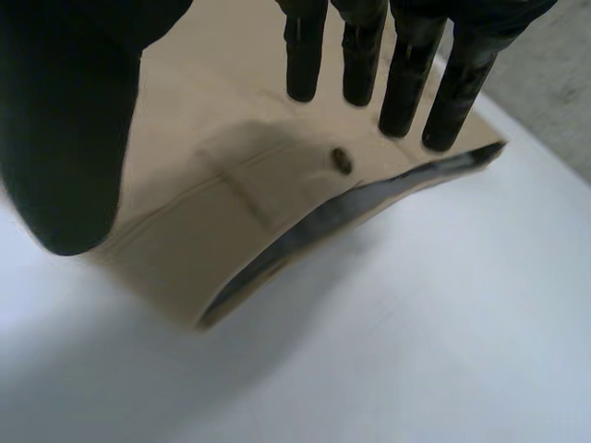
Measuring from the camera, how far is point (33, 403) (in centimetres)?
10.7

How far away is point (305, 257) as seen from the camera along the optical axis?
18.7 cm

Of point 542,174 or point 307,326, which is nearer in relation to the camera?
point 307,326

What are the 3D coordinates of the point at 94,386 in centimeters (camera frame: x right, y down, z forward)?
(-6.3, 5.4, 11.5)

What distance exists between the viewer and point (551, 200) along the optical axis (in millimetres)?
413

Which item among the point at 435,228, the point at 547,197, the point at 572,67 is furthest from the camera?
the point at 572,67

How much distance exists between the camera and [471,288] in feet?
0.76

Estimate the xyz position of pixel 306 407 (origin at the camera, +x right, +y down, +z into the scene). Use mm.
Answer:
(5, 72, 138)

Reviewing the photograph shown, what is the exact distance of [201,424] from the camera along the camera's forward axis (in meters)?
0.12

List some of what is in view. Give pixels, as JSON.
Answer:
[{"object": "button", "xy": [342, 161]}]

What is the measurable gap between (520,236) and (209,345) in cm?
28.7

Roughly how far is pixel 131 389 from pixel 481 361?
0.17 m

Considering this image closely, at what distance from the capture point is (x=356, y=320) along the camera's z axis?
0.573ft

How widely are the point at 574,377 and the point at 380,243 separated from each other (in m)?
0.15

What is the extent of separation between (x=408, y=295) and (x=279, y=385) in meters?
0.10

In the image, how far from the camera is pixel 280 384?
14.0 cm

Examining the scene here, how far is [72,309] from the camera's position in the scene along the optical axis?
127 mm

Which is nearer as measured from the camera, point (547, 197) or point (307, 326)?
point (307, 326)
